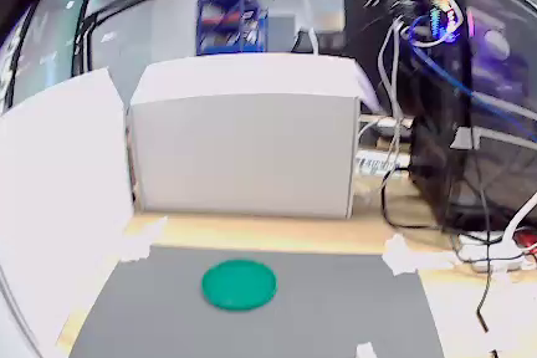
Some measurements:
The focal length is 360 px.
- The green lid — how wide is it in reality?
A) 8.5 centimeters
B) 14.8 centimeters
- A
